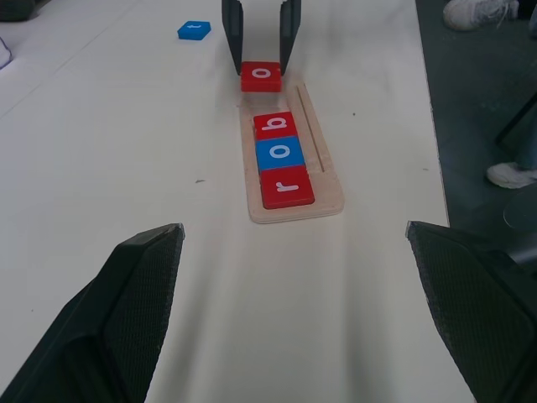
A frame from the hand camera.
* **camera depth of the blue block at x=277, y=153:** 23.0 cm
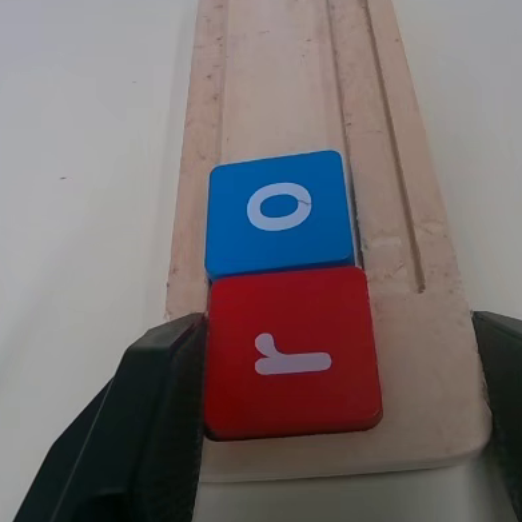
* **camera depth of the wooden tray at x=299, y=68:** 15.4 cm
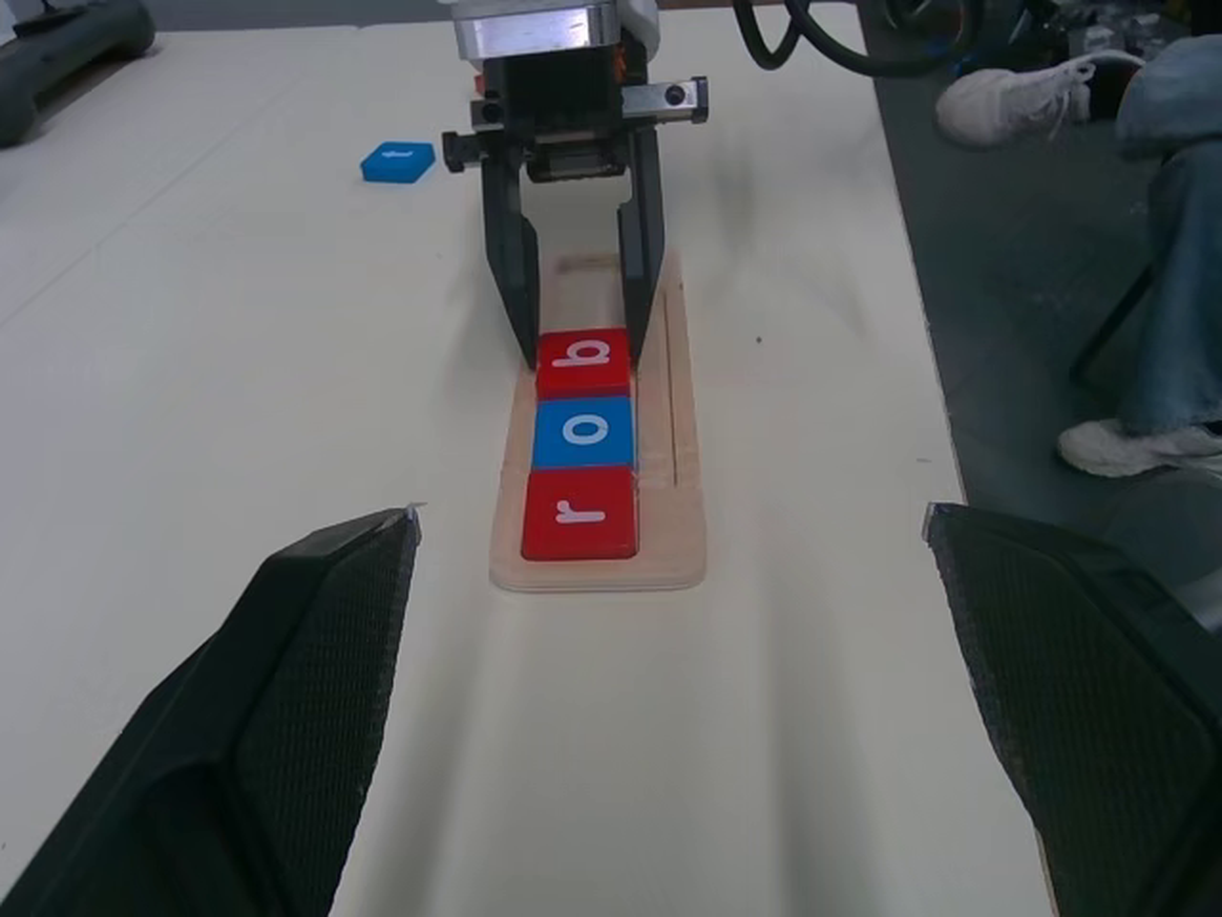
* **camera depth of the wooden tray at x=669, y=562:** 20.7 cm
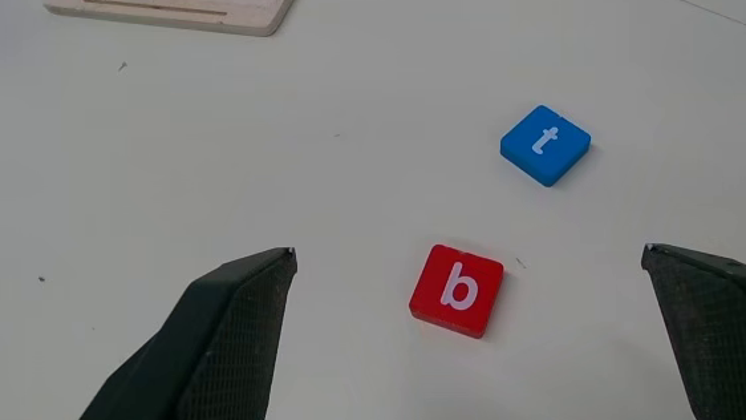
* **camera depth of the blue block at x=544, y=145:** 24.3 cm
